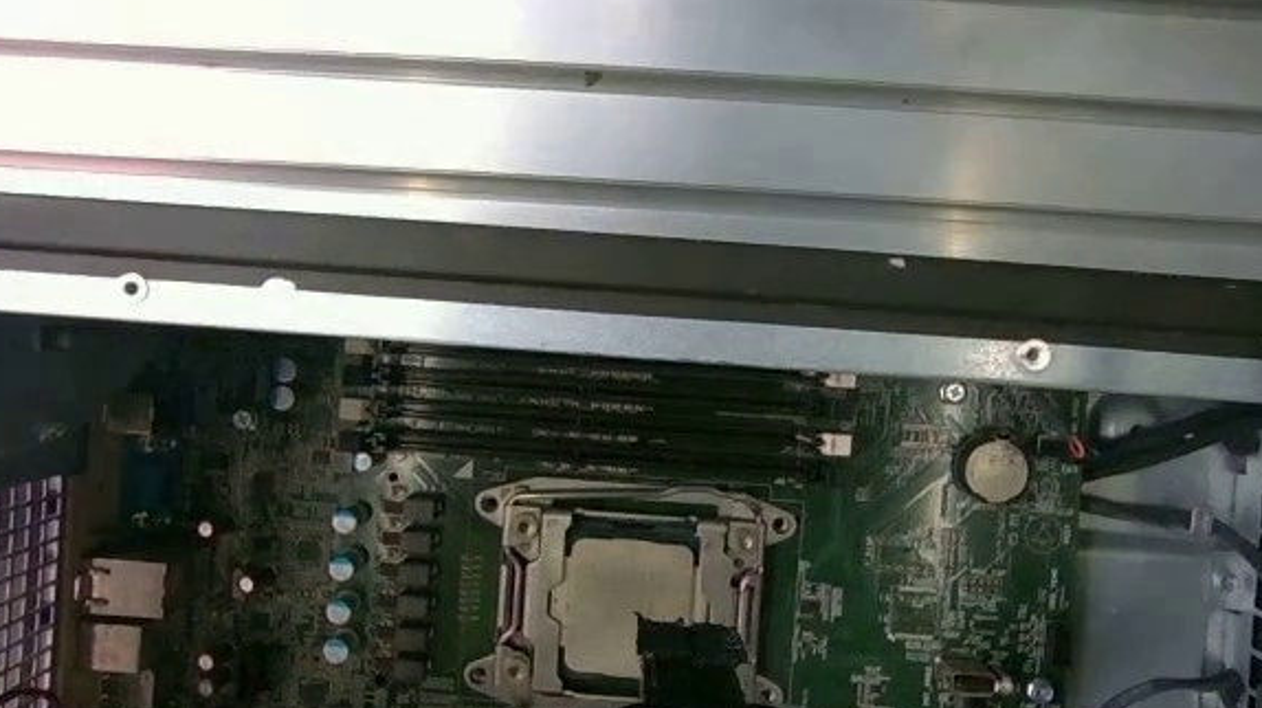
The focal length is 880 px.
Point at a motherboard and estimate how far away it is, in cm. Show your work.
Pixel: (366, 537)
Endpoints: (82, 582), (1066, 631)
Apparent size = √((1066 − 82)² + (631 − 582)²) = 985 px
Actual size ≈ 30.7 cm
Distance = focal length × actual size / apparent size = 880 × 30.7 / 985 = 27.4 cm
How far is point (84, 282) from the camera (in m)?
0.135
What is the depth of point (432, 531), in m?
0.283
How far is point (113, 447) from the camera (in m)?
0.269
